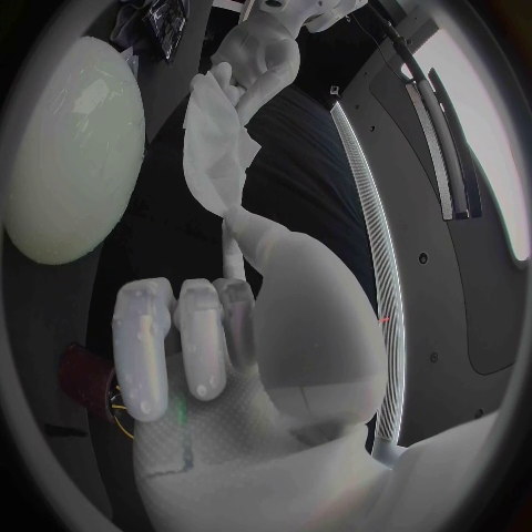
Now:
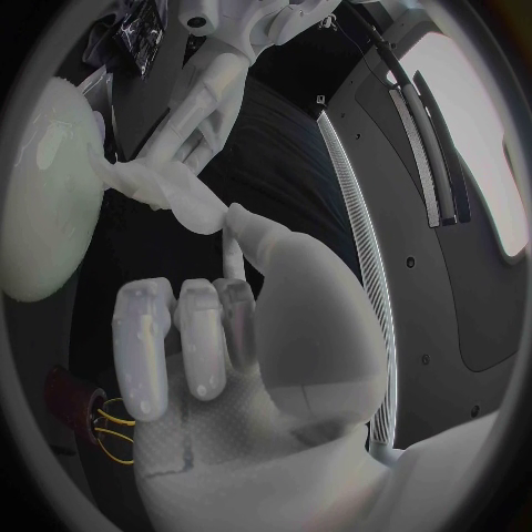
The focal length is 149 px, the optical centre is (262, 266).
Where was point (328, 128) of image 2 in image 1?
[342, 119]
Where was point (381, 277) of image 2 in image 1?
[393, 271]
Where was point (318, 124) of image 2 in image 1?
[332, 115]
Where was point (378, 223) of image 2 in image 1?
[392, 217]
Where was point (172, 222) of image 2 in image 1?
[190, 207]
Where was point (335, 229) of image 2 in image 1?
[348, 221]
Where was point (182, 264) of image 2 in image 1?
[200, 248]
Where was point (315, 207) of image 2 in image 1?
[329, 198]
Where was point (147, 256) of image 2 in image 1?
[166, 240]
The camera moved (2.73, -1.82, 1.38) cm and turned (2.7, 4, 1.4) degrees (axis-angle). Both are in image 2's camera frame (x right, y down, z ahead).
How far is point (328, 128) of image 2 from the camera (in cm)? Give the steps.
Same point in image 1: (342, 119)
Lens distortion: too large to triangulate
Depth by eye ≈ 194.7 cm
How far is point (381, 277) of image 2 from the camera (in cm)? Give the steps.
Same point in image 1: (393, 271)
Lens distortion: too large to triangulate
Depth by eye ≈ 111.8 cm
